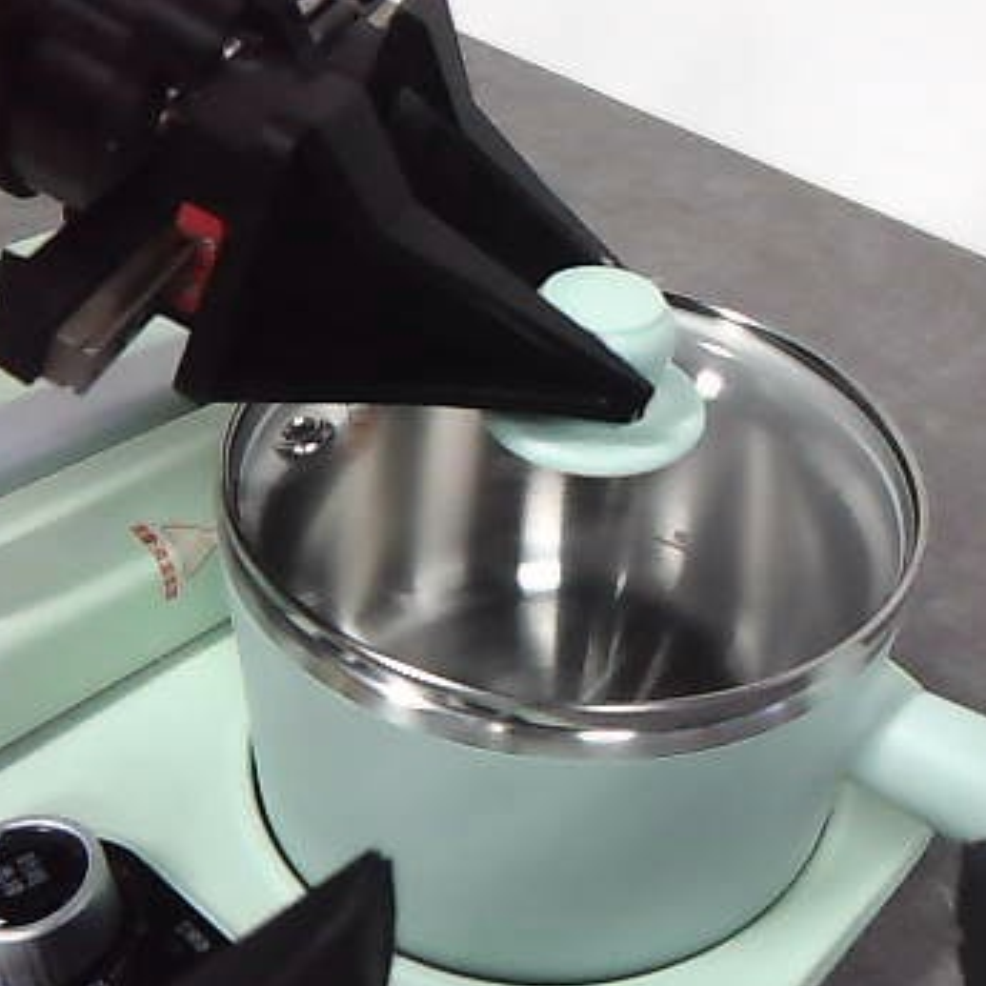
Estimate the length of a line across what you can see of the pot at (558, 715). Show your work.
Real size ≈ 15.4 cm
Opposite edges: (715, 310), (741, 924)
Size in pixels = √((741 - 715)² + (924 - 310)²) = 615 px
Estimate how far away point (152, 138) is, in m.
0.22
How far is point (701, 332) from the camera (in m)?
0.33
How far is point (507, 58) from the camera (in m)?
0.89
